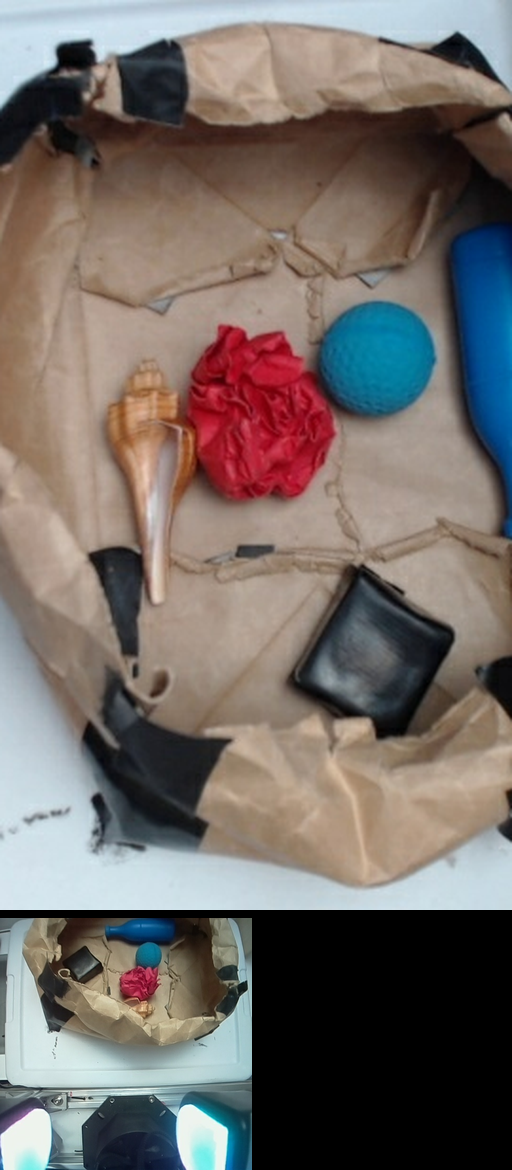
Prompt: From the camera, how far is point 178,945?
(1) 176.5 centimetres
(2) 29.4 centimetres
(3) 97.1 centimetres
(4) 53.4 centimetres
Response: 2

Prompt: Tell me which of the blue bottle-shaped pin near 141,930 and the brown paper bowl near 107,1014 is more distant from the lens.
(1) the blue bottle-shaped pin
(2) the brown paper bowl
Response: 1

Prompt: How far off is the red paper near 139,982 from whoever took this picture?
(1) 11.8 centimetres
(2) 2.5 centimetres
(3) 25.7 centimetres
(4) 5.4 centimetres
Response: 3

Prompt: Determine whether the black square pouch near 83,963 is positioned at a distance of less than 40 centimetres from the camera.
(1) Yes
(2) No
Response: 1

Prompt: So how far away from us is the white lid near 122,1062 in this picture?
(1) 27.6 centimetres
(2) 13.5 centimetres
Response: 1

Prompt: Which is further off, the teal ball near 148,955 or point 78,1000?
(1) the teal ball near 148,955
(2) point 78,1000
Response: 1

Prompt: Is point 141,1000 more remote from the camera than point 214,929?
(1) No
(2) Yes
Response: 2

